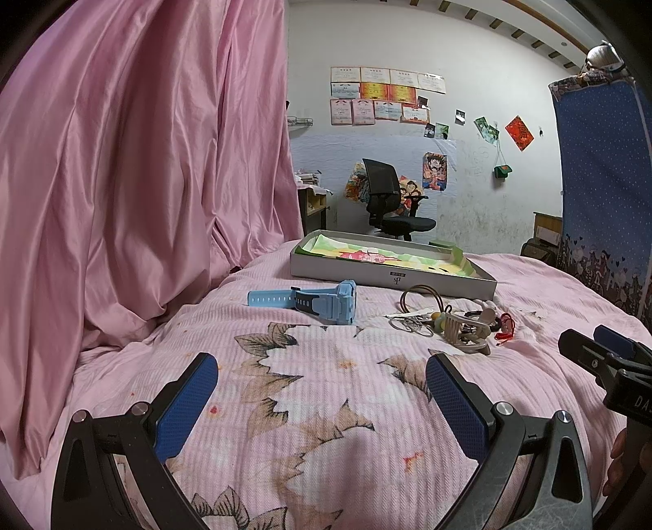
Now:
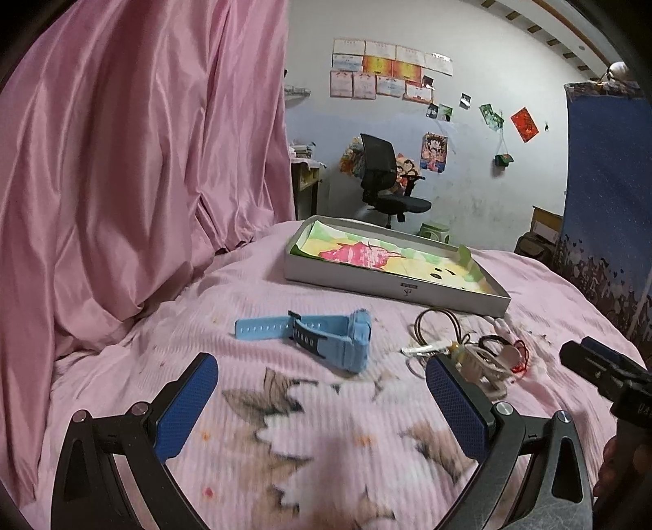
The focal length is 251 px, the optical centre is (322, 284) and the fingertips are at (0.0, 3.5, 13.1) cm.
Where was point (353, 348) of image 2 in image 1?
[339, 302]
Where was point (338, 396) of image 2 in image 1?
[325, 333]
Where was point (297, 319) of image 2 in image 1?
[297, 290]
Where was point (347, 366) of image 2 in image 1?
[335, 318]
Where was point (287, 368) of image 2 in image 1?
[287, 321]
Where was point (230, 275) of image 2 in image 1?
[244, 275]
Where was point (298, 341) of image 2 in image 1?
[298, 308]
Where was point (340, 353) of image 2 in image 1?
[329, 308]
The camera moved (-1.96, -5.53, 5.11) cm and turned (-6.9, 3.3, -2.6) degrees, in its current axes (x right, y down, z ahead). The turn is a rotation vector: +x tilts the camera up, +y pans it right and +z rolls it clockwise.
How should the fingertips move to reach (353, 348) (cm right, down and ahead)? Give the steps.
Match in image 1: (339, 302)
Lens distortion: small
Corrected for the turn = (339, 302) rotated by (6.9, -3.3, 2.6) degrees = (324, 272)
Parallax in y = 272 − 348 = -76 px
Pixels from centre = 272 − 284 = -12 px
Depth = (focal length × move down − pixels from centre × move ahead) / parallax = (251 × (-5.53) − (-12) × 5.11) / (-76) = (-1388.03 − (-61.32)) / (-76) = -1326.71 / (-76) = 17.5 cm
Right of the camera = (x − centre x) × depth / focal length = (353 − 322) × 17.5 / 251 = 2.2 cm
Down from the camera = (y − centre y) × depth / focal length = (348 − 284) × 17.5 / 251 = 4.5 cm
Offset = (right, down, depth) − fingertips = (2.2, 4.5, 17.5) − (0.0, 3.5, 13.1) = (2.2, 1.0, 4.4) cm
Between the fingers? no
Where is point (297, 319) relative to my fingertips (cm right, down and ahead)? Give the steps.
Match in image 1: (297, 290)
Lens distortion: small
Corrected for the turn = (297, 290) rotated by (6.9, -3.3, 2.6) degrees = (283, 258)
Parallax in y = 258 − 319 = -61 px
Pixels from centre = 258 − 284 = -26 px
Depth = (focal length × move down − pixels from centre × move ahead) / parallax = (251 × (-5.53) − (-26) × 5.11) / (-61) = (-1388.03 − (-132.86)) / (-61) = -1255.17 / (-61) = 20.6 cm
Right of the camera = (x − centre x) × depth / focal length = (297 − 322) × 20.6 / 251 = -2.1 cm
Down from the camera = (y − centre y) × depth / focal length = (319 − 284) × 20.6 / 251 = 2.9 cm
Offset = (right, down, depth) − fingertips = (-2.1, 2.9, 20.6) − (0.0, 3.5, 13.1) = (-2.1, -0.6, 7.5) cm
Between the fingers? no
